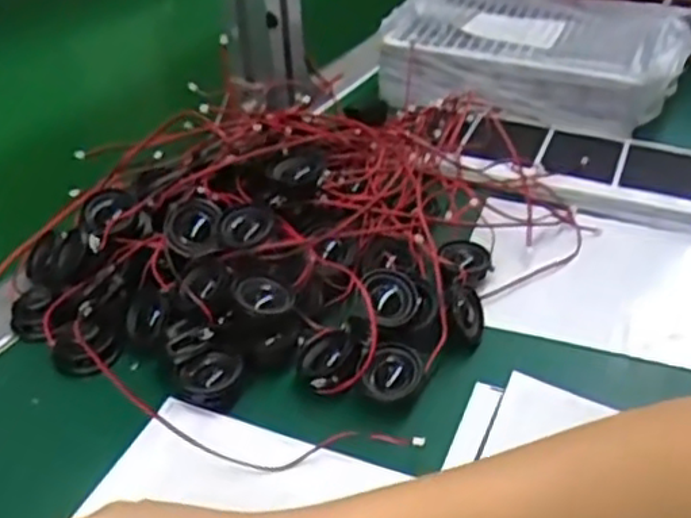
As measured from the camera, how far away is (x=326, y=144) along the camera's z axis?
458mm

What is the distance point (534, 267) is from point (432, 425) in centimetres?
13.3

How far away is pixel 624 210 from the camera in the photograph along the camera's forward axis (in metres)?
0.480

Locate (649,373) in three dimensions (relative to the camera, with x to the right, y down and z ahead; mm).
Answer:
(152, 58, 382)

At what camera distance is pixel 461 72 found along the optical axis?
1.847 feet

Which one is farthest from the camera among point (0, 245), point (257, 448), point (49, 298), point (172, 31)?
point (172, 31)

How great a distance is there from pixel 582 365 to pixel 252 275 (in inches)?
6.73

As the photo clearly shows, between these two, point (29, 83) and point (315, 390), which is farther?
point (29, 83)

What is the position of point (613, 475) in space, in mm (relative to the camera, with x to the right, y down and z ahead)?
(91, 74, 261)

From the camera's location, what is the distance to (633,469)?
0.856ft

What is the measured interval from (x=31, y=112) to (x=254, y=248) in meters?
0.634

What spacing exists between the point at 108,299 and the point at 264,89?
211 millimetres

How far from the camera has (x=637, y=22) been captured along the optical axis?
1.795 ft

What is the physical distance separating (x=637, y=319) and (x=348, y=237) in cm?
22.2

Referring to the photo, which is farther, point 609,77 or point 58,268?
point 609,77

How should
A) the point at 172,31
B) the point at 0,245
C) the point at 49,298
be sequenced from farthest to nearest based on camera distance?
the point at 172,31
the point at 0,245
the point at 49,298

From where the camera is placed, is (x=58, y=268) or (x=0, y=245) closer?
(x=58, y=268)

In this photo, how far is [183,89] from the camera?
3.632ft

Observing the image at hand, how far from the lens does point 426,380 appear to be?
1.207ft

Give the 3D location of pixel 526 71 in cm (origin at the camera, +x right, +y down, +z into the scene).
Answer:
(12.6, -13.0, 54.4)

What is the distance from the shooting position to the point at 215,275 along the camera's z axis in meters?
0.395

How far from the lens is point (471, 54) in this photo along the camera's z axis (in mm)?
551

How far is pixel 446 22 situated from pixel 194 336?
13.36 inches
